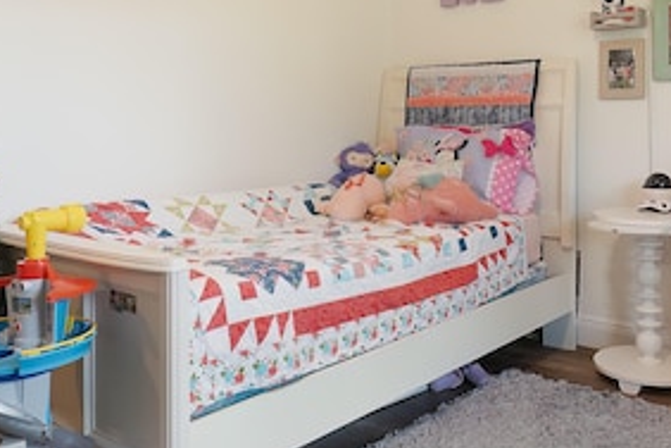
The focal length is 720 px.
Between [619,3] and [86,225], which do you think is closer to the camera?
[86,225]

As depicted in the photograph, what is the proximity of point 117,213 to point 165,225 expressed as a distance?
0.20 meters

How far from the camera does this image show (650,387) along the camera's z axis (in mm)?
2735

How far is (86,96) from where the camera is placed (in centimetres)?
268

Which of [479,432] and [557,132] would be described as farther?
[557,132]

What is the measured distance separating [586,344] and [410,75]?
1.56 m

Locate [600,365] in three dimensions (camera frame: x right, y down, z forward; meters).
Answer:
(1.03, 0.54, 2.81)

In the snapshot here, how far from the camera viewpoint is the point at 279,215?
3119mm

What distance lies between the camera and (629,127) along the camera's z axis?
9.92 feet

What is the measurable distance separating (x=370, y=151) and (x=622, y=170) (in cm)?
119

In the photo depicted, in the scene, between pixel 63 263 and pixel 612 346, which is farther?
pixel 612 346

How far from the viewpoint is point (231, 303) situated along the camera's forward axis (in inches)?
74.1

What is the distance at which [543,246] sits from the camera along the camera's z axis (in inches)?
127

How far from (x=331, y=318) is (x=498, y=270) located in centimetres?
95

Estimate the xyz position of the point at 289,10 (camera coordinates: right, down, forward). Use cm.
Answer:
(-21, -101, 335)

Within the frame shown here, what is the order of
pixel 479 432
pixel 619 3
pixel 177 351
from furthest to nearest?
1. pixel 619 3
2. pixel 479 432
3. pixel 177 351

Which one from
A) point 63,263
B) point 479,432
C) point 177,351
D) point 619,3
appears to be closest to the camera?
point 177,351

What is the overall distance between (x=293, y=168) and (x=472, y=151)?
0.87m

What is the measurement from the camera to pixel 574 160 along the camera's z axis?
3.15 m

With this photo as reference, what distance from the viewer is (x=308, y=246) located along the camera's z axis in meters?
2.48

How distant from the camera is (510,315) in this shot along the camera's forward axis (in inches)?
112

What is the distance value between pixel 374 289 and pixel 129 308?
0.77 metres

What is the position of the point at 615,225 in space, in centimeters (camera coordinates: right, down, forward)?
(104, 0, 262)
